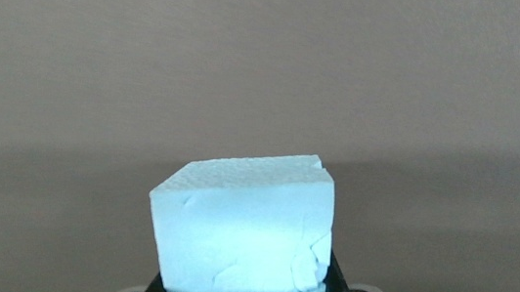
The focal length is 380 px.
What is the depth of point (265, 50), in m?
0.243
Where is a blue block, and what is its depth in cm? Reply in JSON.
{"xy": [243, 225], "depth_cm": 12.2}
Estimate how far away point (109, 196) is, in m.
0.265
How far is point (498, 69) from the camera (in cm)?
23.8
